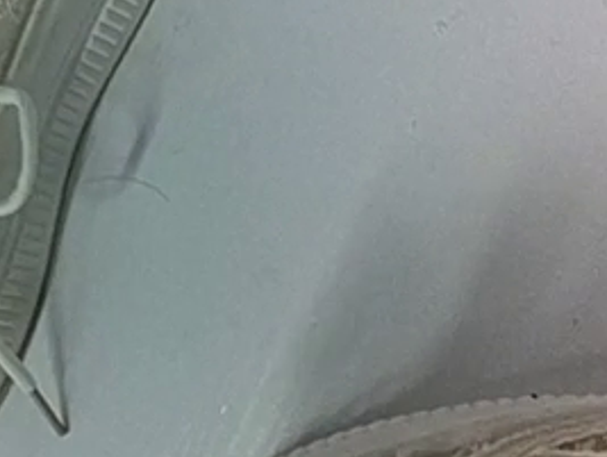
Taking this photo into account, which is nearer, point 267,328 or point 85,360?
point 267,328

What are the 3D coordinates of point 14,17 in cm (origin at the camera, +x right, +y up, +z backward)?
(-8.6, 6.4, -21.9)

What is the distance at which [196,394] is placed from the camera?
0.737 feet

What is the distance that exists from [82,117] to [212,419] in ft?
0.367

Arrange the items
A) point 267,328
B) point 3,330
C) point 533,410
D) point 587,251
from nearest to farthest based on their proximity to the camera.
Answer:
point 533,410 < point 587,251 < point 267,328 < point 3,330

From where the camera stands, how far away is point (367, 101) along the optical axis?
0.221 meters

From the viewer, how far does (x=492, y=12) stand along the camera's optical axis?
21.0 cm

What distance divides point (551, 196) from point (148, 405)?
13.0 cm

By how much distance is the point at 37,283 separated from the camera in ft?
0.821

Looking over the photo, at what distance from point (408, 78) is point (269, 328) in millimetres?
80

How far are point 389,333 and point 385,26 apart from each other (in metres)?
0.087

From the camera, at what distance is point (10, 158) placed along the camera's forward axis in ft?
0.748

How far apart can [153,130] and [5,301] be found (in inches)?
2.91

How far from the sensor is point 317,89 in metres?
0.228

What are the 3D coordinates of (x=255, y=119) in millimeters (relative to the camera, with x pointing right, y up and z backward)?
(-14, 33, -235)

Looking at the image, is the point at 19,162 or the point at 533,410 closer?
the point at 533,410

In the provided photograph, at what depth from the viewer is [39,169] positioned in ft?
0.805

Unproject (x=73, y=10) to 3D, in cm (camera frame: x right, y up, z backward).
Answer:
(-7.2, 7.0, -23.5)

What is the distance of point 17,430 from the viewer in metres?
0.250

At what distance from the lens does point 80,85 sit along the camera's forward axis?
25.2 centimetres

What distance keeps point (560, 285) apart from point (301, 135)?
8.6cm

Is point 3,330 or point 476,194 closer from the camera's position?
point 476,194

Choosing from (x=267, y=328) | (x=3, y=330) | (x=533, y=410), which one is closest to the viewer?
(x=533, y=410)
